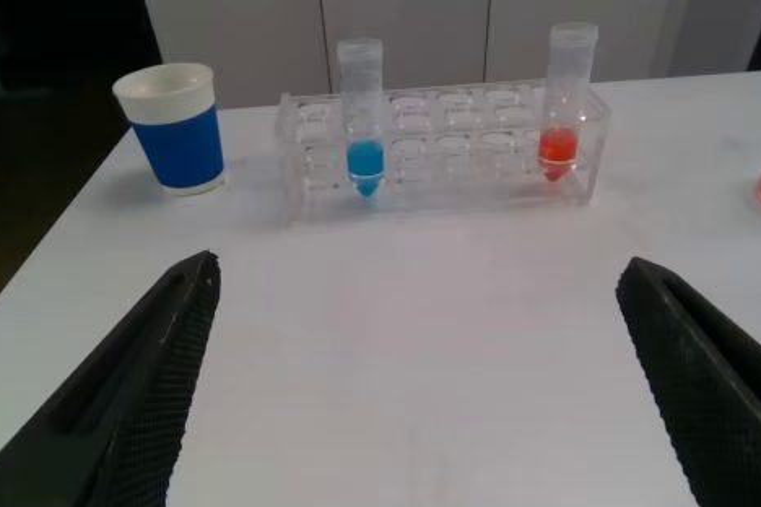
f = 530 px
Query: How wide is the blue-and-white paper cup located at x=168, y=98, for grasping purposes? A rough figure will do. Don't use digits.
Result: Six centimetres
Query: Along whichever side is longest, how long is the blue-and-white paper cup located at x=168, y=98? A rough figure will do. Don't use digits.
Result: Eleven centimetres
